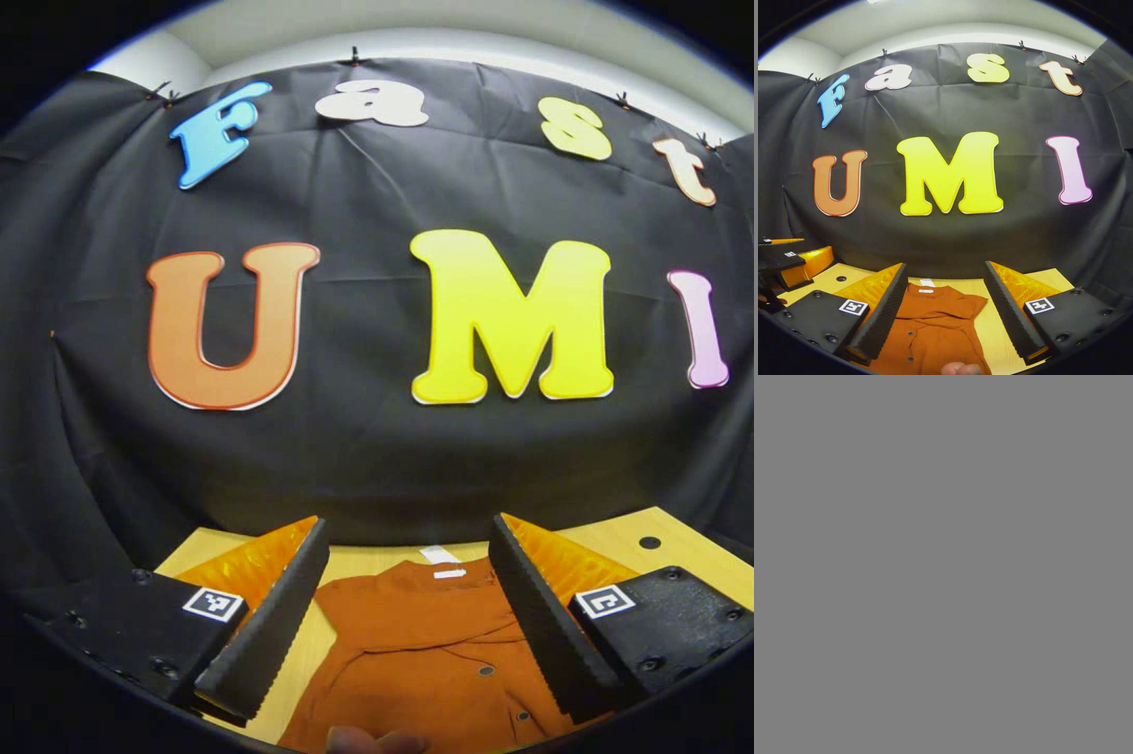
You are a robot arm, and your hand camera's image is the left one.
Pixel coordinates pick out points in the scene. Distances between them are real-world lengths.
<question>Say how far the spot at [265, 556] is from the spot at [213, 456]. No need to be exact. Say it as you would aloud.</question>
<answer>Forty-six centimetres.</answer>
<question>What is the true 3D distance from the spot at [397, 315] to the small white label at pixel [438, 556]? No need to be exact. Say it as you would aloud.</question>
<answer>Forty-seven centimetres.</answer>
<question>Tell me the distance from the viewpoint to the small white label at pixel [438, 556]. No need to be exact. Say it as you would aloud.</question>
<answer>Fifty-two centimetres.</answer>
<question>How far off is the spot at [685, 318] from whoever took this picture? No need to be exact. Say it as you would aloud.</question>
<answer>Forty-two centimetres.</answer>
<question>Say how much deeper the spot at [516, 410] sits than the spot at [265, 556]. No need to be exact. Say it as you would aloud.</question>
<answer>Thirty-six centimetres.</answer>
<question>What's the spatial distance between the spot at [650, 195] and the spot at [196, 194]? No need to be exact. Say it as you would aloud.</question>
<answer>Ninety-four centimetres.</answer>
